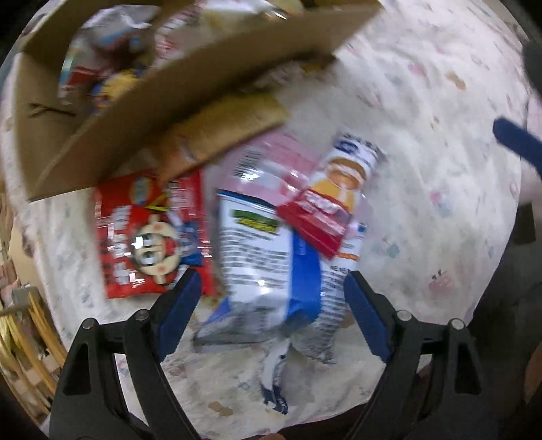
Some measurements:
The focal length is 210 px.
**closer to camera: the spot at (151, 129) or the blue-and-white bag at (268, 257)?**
the blue-and-white bag at (268, 257)

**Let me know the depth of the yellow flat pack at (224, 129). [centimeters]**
13.7 centimeters

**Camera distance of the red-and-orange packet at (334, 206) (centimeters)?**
11.2 centimeters

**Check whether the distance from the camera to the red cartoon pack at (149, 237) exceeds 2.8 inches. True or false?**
true

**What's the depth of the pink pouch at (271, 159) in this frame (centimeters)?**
14.1 centimeters

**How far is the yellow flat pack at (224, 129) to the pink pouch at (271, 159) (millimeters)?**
41 millimeters

